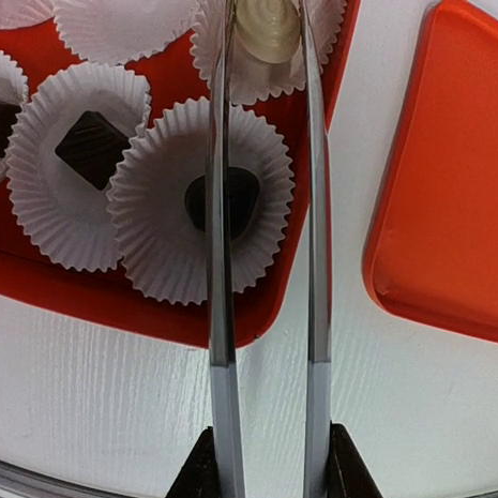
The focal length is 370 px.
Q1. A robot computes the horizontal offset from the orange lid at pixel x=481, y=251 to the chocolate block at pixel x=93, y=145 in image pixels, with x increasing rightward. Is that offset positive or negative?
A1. negative

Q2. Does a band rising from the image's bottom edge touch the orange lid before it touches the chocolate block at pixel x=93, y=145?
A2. yes

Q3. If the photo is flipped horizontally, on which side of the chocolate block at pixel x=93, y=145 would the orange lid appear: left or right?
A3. left

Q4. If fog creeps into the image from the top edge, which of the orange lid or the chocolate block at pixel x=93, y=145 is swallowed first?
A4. the chocolate block

